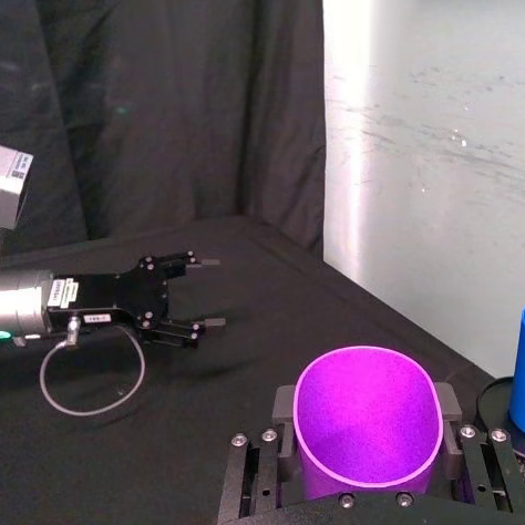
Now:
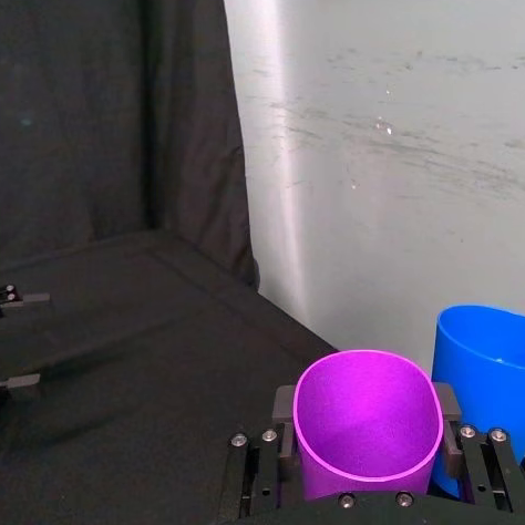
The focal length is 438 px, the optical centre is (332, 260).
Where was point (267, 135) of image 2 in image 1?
[340, 136]
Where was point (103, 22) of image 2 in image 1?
[224, 34]
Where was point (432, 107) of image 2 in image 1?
[508, 126]
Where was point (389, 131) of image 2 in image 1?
[463, 143]
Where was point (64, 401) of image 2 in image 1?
[208, 348]
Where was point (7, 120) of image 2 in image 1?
[141, 114]
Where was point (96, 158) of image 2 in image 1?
[204, 150]
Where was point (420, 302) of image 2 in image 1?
[477, 297]
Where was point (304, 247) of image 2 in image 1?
[365, 240]
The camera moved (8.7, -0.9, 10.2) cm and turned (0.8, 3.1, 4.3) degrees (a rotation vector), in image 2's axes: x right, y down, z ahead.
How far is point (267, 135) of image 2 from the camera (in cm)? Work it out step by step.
In image 1: (340, 136)
Lens distortion: small
Without the rotation = (340, 136) rotated by (-0.8, -3.1, -4.3) degrees = (307, 143)
Parallax in x = 307 - 267 = 40 px
Pixels from centre = 307 - 332 = -25 px
Depth = (focal length · move right - pixels from centre · move ahead) / parallax = (438 · 8.7 - (-25) · 10.2) / 40 = (3810.6 - (-255)) / 40 = 4065.6 / 40 = 101.6 cm
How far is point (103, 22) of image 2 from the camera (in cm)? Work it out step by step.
In image 1: (224, 34)
Lens distortion: small
Without the rotation = (224, 34) rotated by (-0.8, -3.1, -4.3) degrees = (183, 48)
Parallax in x = 183 - 103 = 80 px
Pixels from centre = 183 - 332 = -149 px
Depth = (focal length · move right - pixels from centre · move ahead) / parallax = (438 · 8.7 - (-149) · 10.2) / 80 = (3810.6 - (-1519.8)) / 80 = 5330.4 / 80 = 66.6 cm
